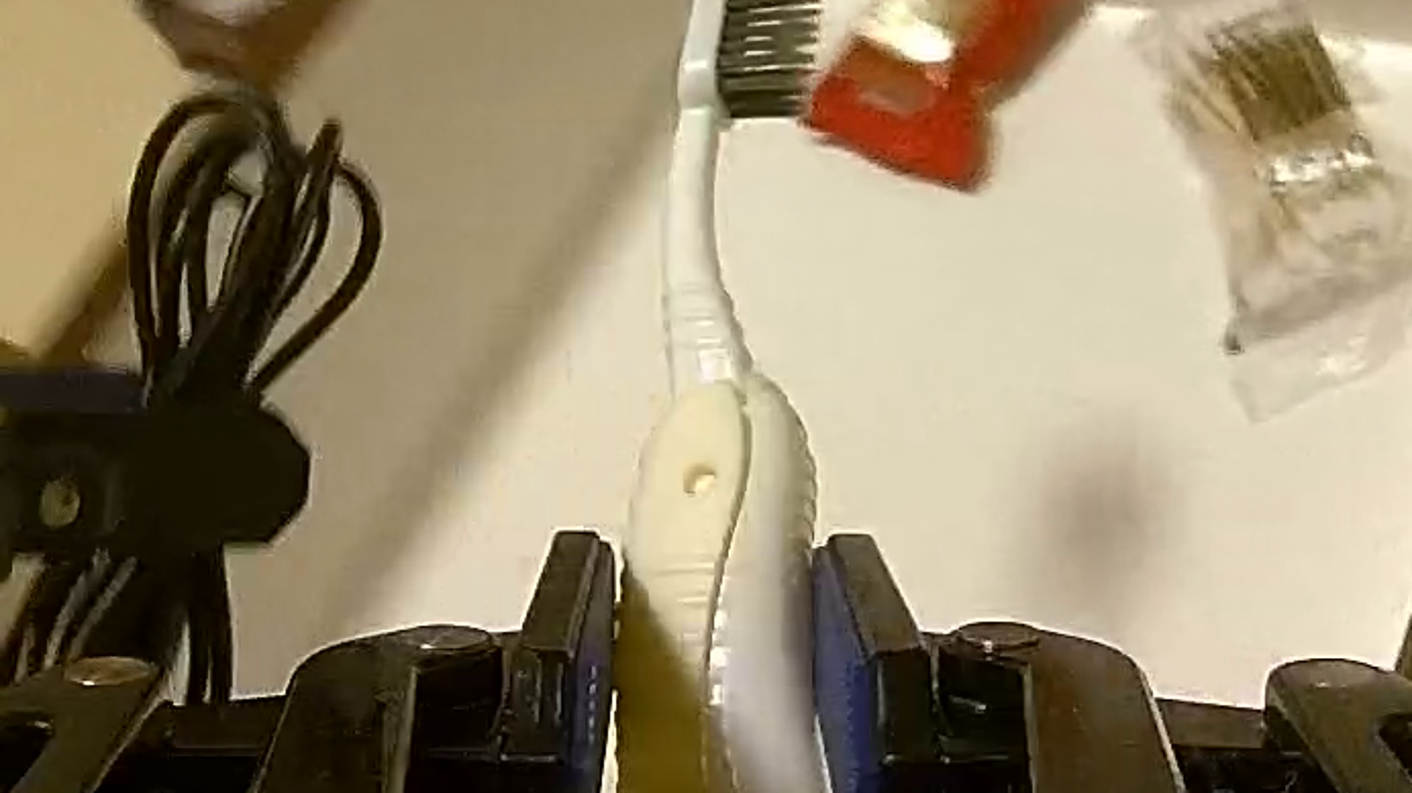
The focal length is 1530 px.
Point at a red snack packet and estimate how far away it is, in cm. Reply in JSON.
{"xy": [970, 15], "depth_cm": 37.6}
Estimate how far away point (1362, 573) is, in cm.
26.2
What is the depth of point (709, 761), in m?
0.114
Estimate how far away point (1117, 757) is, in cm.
7.9
